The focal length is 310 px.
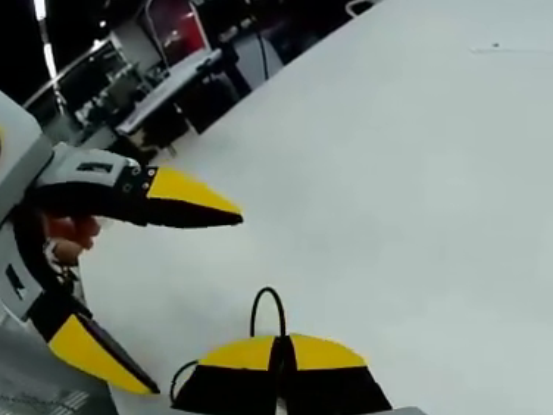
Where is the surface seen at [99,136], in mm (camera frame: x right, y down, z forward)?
(-2108, -801, 3195)

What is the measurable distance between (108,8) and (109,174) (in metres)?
5.049

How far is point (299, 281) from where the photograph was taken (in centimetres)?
22.1

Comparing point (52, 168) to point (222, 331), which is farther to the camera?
point (222, 331)

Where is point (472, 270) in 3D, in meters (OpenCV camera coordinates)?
(0.116, 0.040, 0.156)

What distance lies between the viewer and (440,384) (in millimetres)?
122

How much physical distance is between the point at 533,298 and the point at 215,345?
0.688ft

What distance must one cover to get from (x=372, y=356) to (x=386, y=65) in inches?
16.86

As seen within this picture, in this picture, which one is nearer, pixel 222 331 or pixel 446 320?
pixel 446 320

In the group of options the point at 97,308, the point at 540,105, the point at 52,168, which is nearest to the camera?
the point at 52,168

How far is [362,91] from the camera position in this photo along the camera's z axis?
39.7 centimetres

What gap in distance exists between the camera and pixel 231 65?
715 mm

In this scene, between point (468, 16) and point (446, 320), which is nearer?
point (446, 320)

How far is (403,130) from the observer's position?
11.32 inches

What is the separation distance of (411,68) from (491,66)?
0.124 m

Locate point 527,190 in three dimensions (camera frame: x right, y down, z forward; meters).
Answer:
(0.174, -0.007, 0.165)

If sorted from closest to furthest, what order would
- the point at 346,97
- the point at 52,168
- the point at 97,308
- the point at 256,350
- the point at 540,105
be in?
the point at 256,350
the point at 52,168
the point at 540,105
the point at 97,308
the point at 346,97

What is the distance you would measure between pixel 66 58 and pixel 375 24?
505.1 cm

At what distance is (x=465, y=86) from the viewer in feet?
0.936

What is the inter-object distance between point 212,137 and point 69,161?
0.424m

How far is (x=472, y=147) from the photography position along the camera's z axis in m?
0.221

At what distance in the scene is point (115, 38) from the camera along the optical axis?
404.3 centimetres

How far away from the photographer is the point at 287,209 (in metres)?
0.290
